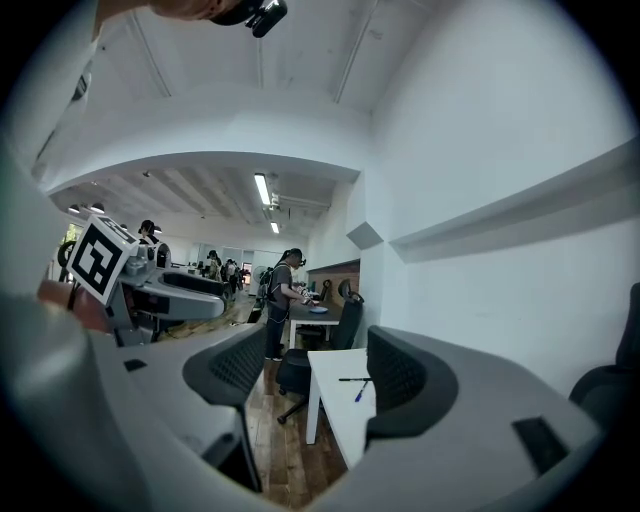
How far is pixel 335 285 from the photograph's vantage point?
2.808 m

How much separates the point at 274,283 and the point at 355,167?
5.064 ft

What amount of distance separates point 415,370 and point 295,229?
16.065 feet

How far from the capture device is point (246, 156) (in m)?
1.149

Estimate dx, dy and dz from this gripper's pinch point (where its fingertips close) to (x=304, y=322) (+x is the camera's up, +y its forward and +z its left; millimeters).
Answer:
(-673, 1387, 144)

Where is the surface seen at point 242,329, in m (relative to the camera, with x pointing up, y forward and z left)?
(-0.045, 0.078, 0.045)

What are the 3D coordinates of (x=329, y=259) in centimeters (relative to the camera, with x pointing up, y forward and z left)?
(-12.6, 291.5, -20.3)

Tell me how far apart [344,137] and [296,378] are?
205.7 centimetres

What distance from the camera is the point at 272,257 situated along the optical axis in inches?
176.56

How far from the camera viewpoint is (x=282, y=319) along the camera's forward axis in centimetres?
178.6

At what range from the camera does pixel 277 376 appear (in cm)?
83.6

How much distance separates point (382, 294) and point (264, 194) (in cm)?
320.6

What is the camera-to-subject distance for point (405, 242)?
1023 millimetres

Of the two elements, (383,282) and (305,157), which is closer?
(383,282)

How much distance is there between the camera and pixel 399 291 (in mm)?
1021

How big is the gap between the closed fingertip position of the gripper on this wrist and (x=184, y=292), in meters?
0.148

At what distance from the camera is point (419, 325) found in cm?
82.0

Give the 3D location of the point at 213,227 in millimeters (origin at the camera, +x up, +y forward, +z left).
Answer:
(810, 4209, 3348)

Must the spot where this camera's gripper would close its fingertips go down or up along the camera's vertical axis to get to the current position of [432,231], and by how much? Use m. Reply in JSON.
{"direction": "up", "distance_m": 0.176}

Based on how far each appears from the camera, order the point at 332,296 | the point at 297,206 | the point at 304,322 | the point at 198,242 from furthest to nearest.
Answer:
1. the point at 198,242
2. the point at 297,206
3. the point at 332,296
4. the point at 304,322

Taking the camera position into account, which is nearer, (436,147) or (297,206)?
(436,147)

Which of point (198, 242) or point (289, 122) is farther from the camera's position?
point (198, 242)

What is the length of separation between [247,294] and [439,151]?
194.61 inches

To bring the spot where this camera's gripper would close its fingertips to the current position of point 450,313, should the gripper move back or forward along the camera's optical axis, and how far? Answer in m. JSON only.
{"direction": "forward", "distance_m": 0.519}

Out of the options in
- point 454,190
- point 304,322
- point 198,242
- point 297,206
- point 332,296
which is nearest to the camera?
point 454,190

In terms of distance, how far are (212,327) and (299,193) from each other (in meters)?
3.519

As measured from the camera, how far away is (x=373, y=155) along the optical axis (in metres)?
1.288
